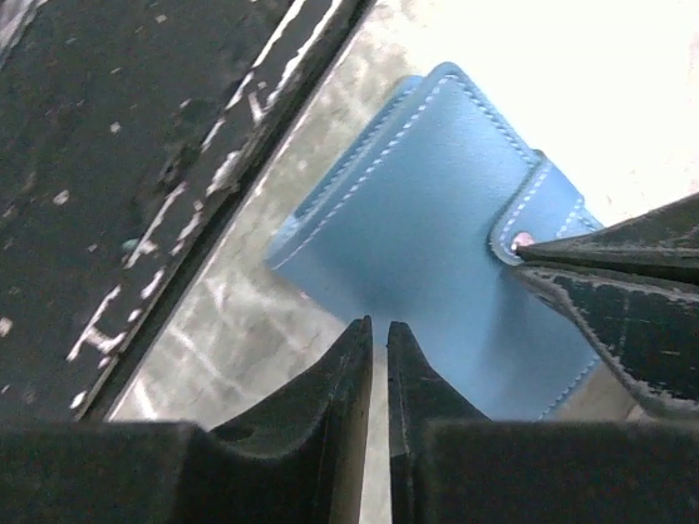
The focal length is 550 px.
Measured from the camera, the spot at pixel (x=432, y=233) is 5.8 in away.
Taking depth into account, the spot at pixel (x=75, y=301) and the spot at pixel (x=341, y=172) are 3.4 in apart.
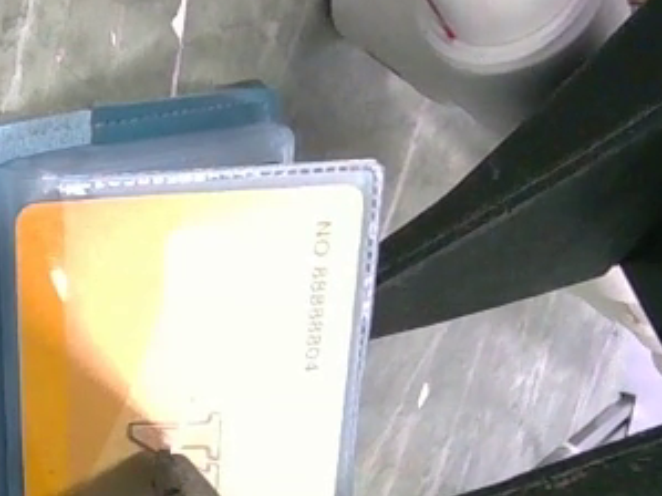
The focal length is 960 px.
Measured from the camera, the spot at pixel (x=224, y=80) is 7.6 in away.
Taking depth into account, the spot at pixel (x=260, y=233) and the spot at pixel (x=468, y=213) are 1.7 in apart.
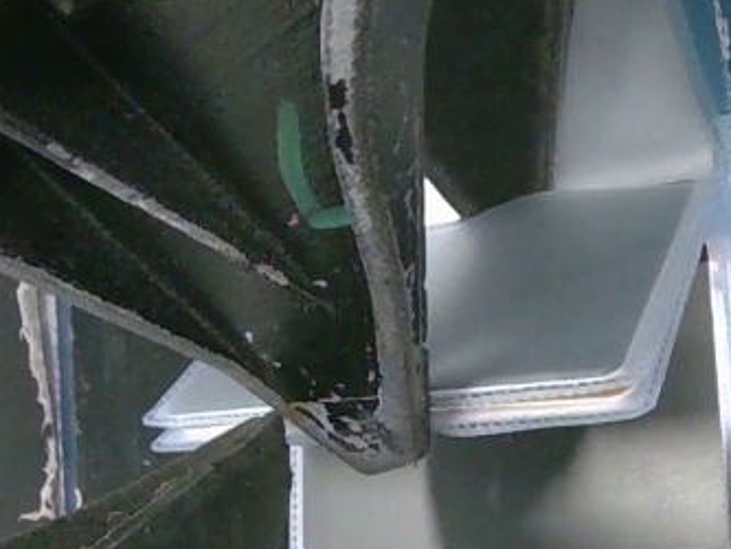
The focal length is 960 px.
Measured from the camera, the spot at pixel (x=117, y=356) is 9.9 in away.
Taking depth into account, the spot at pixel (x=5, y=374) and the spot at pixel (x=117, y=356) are 1.4 in apart.
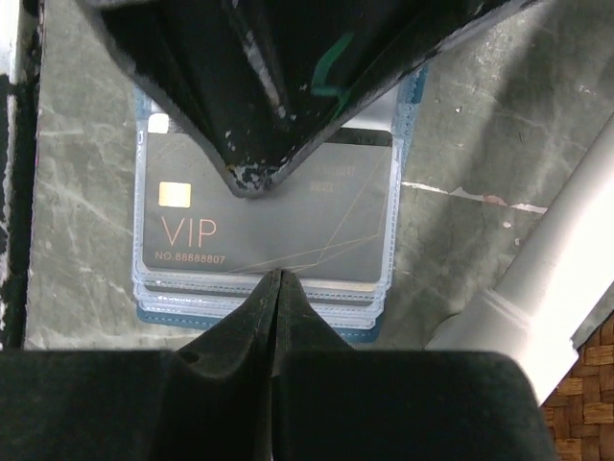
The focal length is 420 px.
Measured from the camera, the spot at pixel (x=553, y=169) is 6.7 in away.
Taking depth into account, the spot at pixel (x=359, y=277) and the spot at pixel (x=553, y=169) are 3.6 in apart.
